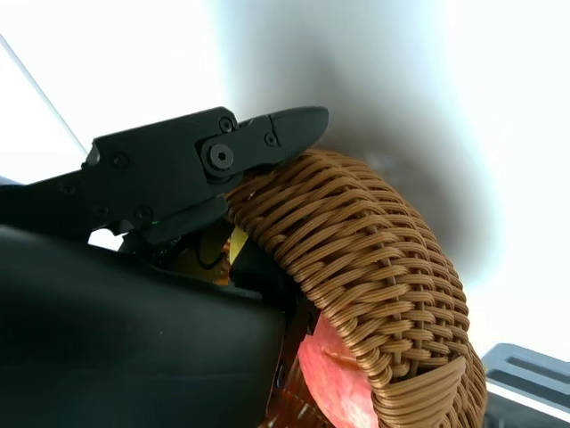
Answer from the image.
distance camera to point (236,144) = 89 millimeters
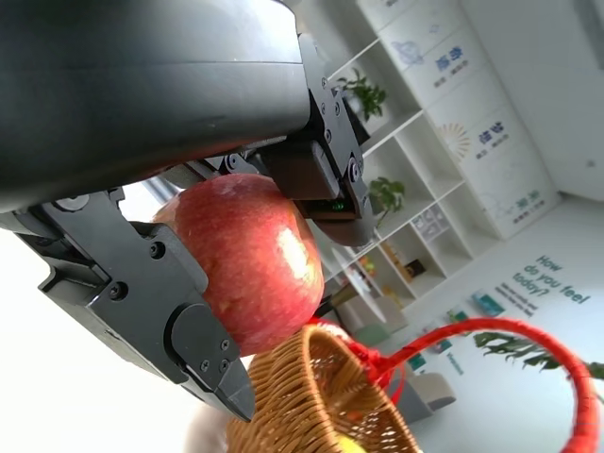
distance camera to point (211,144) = 77 millimeters
